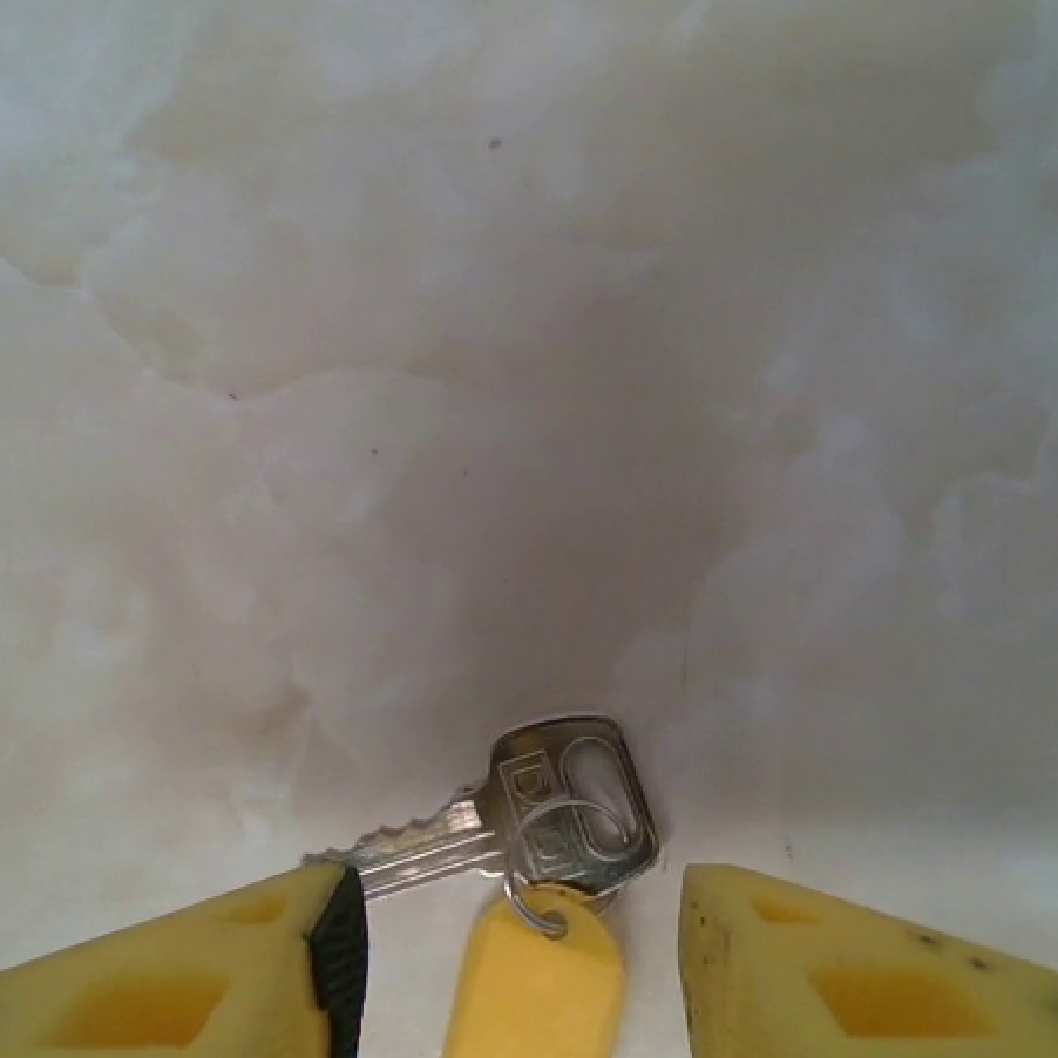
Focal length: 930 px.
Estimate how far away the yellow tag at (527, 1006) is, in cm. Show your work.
Physical span ≈ 2.2 cm
Endpoints: (455, 991), (618, 1027)
Span in the image = √((618 − 455)² + (1027 − 991)²) = 167 px
Depth = focal length × physical span ÷ span in the image = 930 × 2.2 ÷ 167 = 12.3 cm
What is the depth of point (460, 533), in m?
0.127
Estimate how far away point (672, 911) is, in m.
0.124
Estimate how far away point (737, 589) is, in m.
0.124
